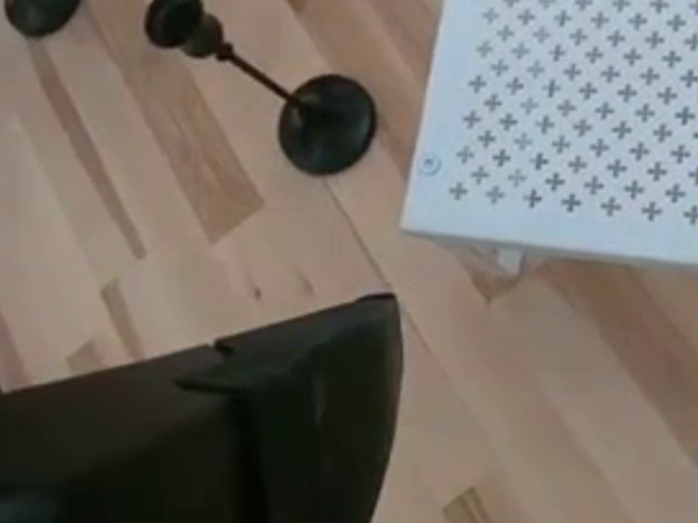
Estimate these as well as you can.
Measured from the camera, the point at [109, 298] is 61.4cm away.
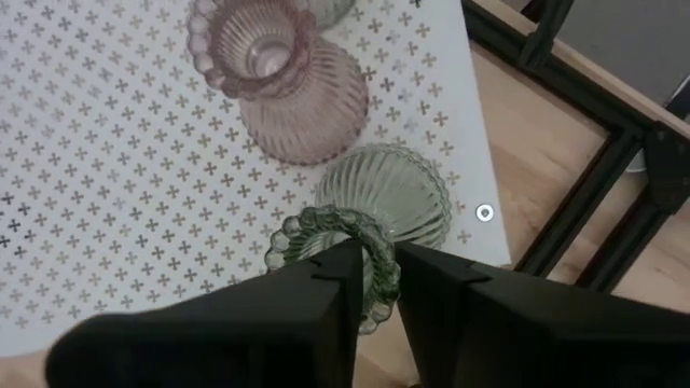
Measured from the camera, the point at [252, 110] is 16.5cm away.
